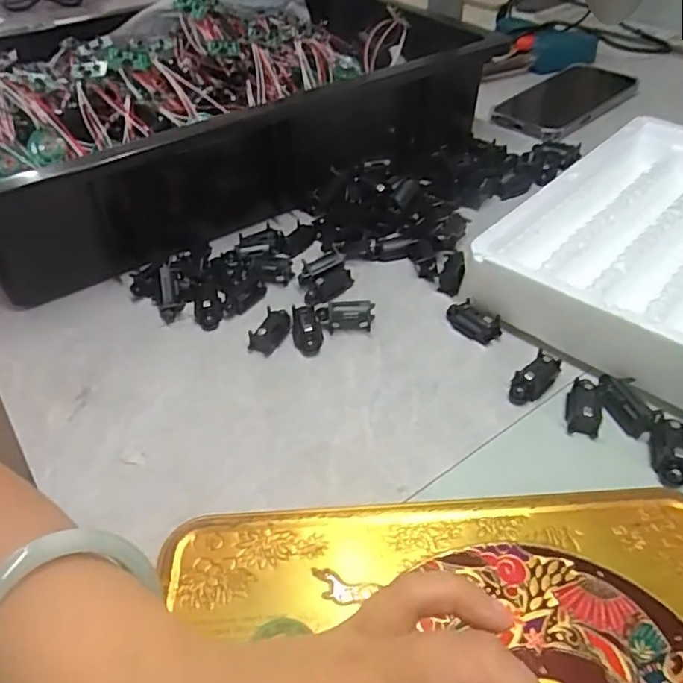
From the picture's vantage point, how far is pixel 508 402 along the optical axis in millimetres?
322

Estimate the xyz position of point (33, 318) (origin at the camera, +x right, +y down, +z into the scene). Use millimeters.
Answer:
(-207, -15, 394)

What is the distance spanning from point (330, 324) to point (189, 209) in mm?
175

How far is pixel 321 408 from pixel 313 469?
40 millimetres

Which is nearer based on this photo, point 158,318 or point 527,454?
point 527,454

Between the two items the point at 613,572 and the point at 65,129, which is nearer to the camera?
the point at 613,572

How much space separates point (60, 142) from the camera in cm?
44.4

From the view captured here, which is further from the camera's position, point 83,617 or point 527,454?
point 527,454

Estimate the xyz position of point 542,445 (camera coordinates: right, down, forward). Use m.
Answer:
(0.103, 0.053, 0.299)

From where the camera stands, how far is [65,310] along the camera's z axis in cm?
39.9

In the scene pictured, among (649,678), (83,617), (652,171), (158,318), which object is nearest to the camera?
(83,617)

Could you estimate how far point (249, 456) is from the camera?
0.987 feet

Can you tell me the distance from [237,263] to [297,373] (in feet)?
0.361

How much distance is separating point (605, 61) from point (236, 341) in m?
0.587

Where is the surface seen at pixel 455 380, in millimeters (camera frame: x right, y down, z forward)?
(65, 22, 336)

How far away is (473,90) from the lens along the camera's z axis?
50.9 centimetres

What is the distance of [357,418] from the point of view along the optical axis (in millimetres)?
318

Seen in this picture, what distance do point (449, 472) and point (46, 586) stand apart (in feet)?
0.594

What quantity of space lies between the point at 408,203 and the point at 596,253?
0.145 m

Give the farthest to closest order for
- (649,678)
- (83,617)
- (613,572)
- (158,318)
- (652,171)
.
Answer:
1. (652,171)
2. (158,318)
3. (613,572)
4. (649,678)
5. (83,617)

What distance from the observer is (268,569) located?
0.799ft

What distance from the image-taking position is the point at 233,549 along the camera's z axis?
250 millimetres

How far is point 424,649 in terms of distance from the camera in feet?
0.495
